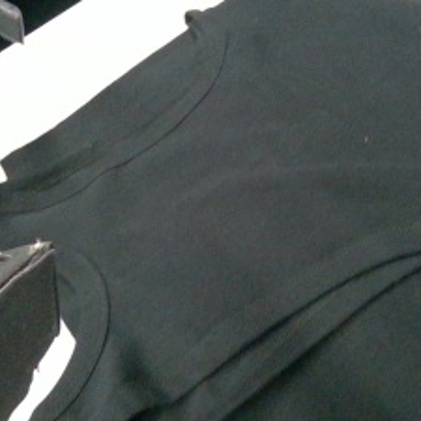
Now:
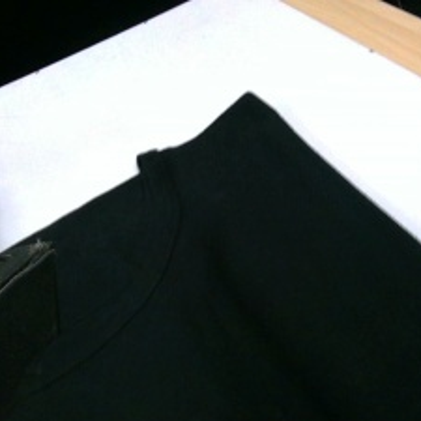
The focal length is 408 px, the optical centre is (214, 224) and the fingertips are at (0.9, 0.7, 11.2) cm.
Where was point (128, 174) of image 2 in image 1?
[180, 31]
